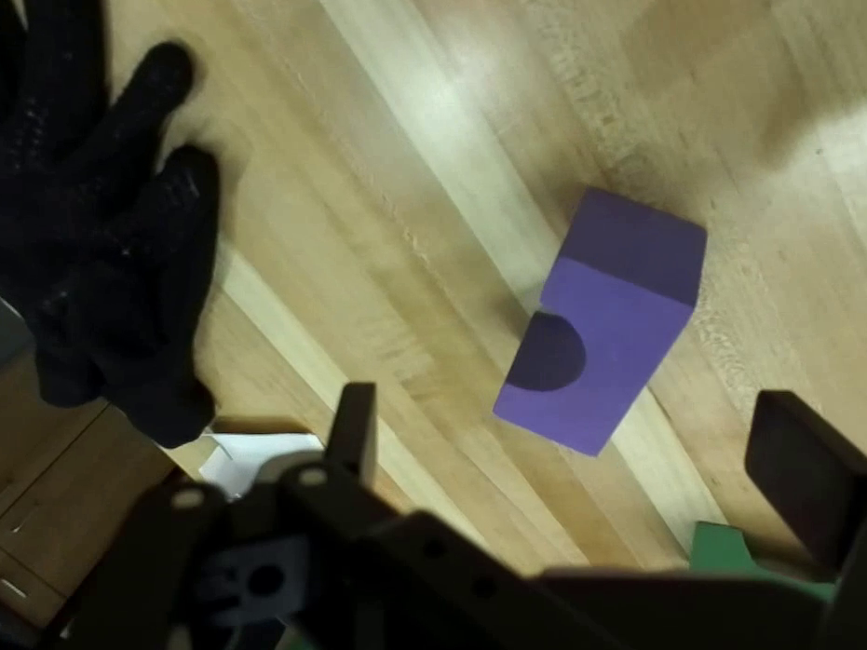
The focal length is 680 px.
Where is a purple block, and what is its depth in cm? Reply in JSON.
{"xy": [623, 280], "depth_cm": 17.8}
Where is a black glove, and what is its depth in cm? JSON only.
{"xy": [56, 173], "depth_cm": 26.0}
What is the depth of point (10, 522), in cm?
215.4
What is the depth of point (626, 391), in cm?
20.2
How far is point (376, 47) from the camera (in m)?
0.204
